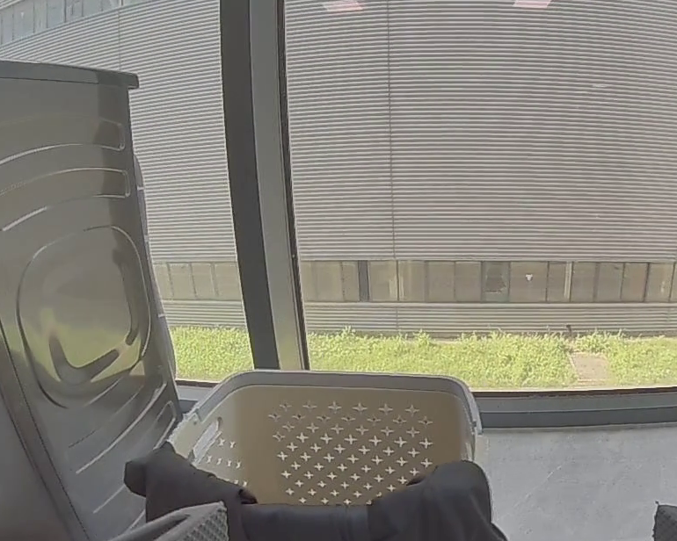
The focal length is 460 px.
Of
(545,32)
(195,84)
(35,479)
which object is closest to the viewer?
(35,479)

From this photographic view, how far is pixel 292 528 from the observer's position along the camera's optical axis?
453mm

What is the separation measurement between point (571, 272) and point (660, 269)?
9.03 inches

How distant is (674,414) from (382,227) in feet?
2.914

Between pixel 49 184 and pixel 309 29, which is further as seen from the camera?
pixel 309 29

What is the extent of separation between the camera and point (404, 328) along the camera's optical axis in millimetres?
1109

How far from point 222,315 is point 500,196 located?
2.479 feet

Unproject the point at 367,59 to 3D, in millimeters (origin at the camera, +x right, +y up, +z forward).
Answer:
(51, 459, 945)

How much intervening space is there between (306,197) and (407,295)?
0.332 meters

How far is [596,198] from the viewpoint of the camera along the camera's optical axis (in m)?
0.916

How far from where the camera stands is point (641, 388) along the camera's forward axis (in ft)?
3.332

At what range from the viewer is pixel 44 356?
0.613m

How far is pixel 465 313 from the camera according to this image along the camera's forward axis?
1.064 meters

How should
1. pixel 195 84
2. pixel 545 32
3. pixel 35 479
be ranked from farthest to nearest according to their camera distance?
pixel 195 84, pixel 545 32, pixel 35 479

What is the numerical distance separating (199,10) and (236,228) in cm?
52.6

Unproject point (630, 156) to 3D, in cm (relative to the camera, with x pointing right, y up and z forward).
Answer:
(64.1, 26.2, 87.0)

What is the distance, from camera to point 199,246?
3.777 feet

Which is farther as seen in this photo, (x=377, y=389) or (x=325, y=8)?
(x=325, y=8)

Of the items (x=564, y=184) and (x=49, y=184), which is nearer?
(x=49, y=184)

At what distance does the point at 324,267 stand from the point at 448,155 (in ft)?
1.285

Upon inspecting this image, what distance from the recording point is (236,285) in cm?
115.9

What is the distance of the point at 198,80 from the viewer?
1.029 m

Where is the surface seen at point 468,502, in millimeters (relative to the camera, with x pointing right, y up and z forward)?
(121, -231, 407)
